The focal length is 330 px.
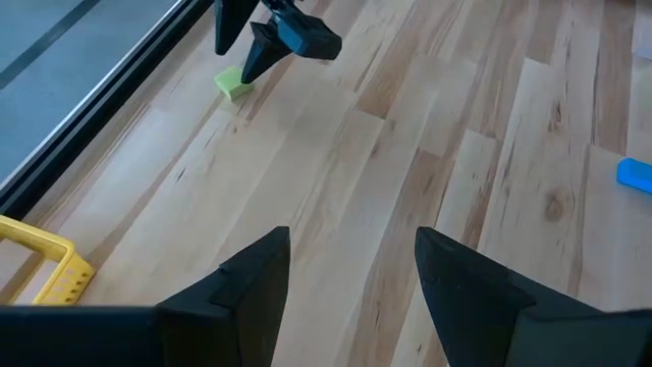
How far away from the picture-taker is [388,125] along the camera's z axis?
1.227 ft

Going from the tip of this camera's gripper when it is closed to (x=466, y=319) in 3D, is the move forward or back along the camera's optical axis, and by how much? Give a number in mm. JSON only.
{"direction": "back", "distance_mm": 32}

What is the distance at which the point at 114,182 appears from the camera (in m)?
0.332

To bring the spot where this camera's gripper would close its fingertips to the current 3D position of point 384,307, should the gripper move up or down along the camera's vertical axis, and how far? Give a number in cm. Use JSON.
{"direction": "down", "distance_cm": 9.0}

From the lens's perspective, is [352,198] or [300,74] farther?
[300,74]

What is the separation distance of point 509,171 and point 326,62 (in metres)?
0.247

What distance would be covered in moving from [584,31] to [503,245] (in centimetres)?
35.1

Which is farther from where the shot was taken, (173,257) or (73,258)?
(173,257)

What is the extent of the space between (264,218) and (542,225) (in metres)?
0.281

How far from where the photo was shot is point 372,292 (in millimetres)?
303

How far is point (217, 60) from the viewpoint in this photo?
0.401 meters

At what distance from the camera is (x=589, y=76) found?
1.368ft

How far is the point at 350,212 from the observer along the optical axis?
33.1 cm

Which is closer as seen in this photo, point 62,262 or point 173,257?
point 62,262

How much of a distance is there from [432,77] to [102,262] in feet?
1.334

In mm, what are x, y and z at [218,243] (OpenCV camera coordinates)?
(-105, 54, 314)

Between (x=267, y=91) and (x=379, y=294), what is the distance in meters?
0.255

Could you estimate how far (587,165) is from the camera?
364 mm

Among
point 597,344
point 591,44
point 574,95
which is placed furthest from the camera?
point 591,44

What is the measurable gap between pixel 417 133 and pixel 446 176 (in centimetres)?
6.0

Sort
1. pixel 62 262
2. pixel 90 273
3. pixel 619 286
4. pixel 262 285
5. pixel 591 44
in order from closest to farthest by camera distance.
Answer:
pixel 262 285
pixel 62 262
pixel 90 273
pixel 619 286
pixel 591 44

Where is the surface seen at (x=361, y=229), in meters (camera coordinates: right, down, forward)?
(0.032, 0.042, 0.325)

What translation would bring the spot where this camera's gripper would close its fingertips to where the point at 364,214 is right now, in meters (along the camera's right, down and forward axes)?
(0.025, 0.009, 0.221)

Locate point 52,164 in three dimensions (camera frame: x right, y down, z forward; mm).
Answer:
(-274, -22, 324)

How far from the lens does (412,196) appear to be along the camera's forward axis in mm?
341

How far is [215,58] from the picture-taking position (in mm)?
402

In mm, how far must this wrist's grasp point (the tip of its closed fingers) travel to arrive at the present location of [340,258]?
209
